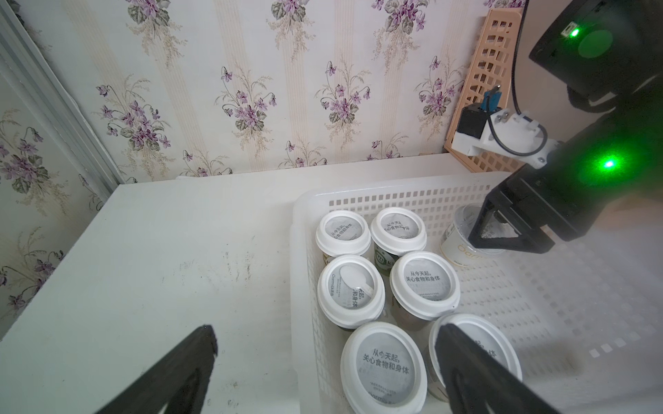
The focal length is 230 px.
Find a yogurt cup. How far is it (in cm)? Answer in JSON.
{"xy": [383, 370], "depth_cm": 19.5}
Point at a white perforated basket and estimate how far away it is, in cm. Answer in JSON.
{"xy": [572, 302], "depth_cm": 27.9}
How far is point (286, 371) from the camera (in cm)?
26.1
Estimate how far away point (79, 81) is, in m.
0.425
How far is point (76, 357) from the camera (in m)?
0.273
